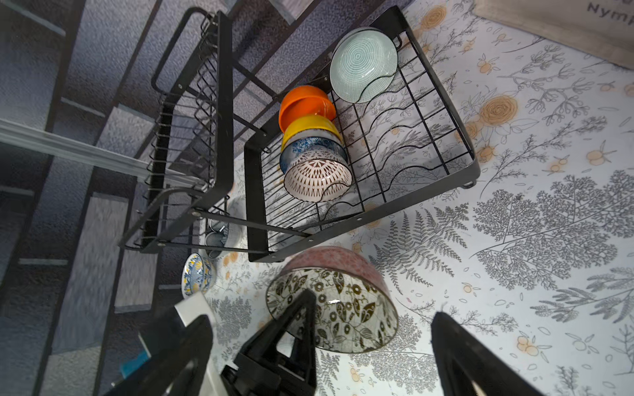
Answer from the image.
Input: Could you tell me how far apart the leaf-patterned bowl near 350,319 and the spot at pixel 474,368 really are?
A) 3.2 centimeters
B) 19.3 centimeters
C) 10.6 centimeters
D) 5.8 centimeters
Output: B)
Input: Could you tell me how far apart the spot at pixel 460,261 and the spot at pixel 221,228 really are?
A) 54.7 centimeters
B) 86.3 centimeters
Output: A)
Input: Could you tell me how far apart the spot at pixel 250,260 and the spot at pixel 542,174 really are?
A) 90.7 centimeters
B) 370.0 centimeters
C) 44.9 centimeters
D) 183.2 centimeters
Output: C)
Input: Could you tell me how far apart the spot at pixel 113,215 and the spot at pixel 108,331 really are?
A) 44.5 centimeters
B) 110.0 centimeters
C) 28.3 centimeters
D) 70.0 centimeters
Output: C)
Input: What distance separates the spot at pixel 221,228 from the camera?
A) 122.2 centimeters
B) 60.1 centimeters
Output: B)
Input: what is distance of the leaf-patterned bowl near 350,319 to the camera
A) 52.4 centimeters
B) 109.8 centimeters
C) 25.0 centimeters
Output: C)
